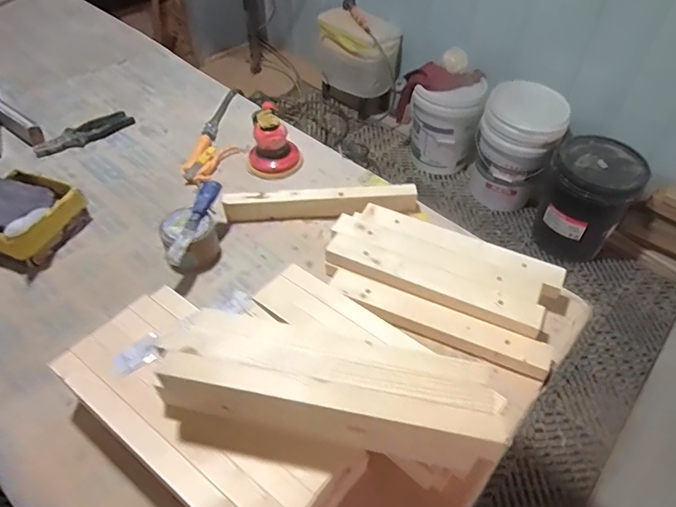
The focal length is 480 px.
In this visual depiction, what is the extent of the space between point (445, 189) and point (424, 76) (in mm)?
481

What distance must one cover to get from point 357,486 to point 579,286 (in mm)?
1455

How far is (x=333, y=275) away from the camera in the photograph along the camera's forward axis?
788 mm

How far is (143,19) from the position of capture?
2404 millimetres

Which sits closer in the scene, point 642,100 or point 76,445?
point 76,445

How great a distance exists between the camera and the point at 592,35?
170.0cm

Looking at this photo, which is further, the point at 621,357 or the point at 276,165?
the point at 621,357

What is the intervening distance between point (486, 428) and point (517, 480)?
1.01 metres

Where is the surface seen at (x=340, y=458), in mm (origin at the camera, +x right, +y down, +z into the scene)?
(4, 234, 555)

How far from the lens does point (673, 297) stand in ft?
5.51

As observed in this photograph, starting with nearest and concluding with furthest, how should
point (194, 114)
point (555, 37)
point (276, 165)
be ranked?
point (276, 165), point (194, 114), point (555, 37)

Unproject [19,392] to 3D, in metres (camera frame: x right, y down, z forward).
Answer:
(-0.414, 0.182, 0.676)

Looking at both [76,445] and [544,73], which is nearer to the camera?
[76,445]

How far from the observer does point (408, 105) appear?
2.05 metres

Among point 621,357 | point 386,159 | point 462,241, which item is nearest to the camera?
point 462,241

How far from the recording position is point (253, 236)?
34.85 inches

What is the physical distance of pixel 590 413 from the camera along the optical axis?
4.624ft

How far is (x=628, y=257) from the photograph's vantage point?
1.82 metres

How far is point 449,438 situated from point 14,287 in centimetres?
65.1

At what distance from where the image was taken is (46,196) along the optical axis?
2.705ft

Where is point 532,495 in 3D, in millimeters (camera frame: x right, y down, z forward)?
(533, 664, 1280)

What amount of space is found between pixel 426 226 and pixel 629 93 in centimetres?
136.0

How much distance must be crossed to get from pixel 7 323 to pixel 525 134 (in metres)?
1.64
